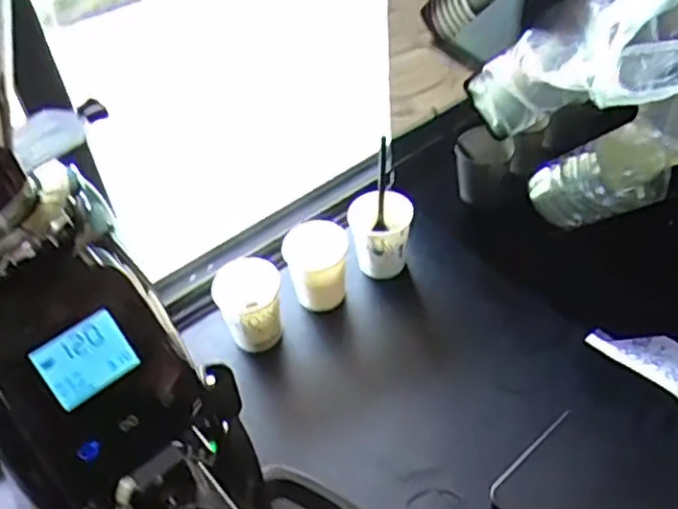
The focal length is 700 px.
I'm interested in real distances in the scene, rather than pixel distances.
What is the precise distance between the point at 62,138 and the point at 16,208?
5.1 cm

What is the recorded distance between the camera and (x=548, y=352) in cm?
72.3

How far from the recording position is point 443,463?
2.343 ft

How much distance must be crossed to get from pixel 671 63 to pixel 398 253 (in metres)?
0.342

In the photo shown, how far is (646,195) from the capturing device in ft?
2.001

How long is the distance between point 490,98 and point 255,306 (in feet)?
0.982

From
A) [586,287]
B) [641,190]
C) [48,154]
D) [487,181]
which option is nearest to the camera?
[48,154]

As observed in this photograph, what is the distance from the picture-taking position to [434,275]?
78.1cm

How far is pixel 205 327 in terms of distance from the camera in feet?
2.461

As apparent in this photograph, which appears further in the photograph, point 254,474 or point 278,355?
point 278,355

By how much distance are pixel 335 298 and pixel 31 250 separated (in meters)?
0.398

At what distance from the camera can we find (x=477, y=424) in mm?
718

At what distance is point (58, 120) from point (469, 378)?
1.665 ft

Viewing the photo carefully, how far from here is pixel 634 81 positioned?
49.2 cm

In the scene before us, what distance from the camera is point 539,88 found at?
56.4 centimetres

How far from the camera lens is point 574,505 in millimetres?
728

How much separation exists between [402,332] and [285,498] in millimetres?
235

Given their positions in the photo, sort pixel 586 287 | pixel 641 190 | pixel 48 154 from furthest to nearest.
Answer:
pixel 586 287
pixel 641 190
pixel 48 154

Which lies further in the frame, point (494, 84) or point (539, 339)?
point (539, 339)

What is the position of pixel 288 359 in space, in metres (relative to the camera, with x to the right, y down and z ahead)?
(-0.054, 0.113, 0.758)

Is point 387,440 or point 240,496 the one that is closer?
point 240,496

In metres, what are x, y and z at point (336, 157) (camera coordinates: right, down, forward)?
(-0.003, -0.127, 0.922)

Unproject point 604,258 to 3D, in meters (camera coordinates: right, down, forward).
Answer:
(0.250, 0.004, 0.662)
